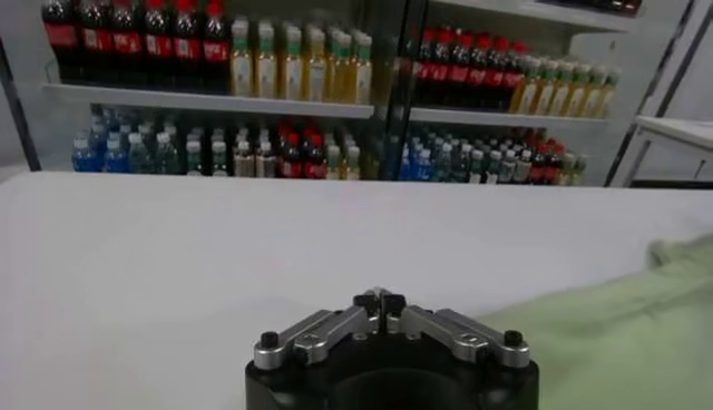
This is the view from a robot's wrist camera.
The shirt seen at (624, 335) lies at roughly 0.305 m from the camera.
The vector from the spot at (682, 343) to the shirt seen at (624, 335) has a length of 0.049 m.
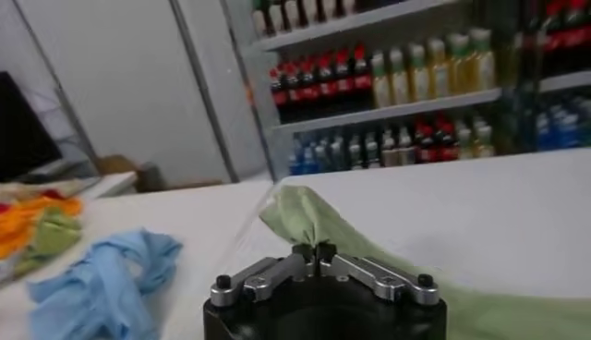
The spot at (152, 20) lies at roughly 1.885 m from the camera.
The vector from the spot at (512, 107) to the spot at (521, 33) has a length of 0.235 m.
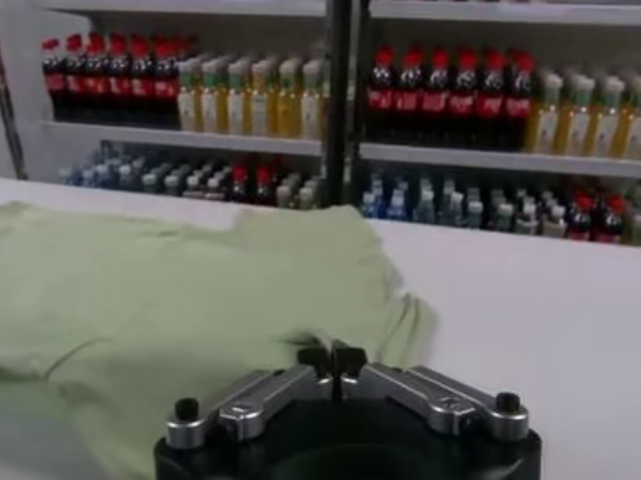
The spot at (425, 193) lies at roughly 1.370 m from the camera.
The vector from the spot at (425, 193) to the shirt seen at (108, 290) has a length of 1.051 m.
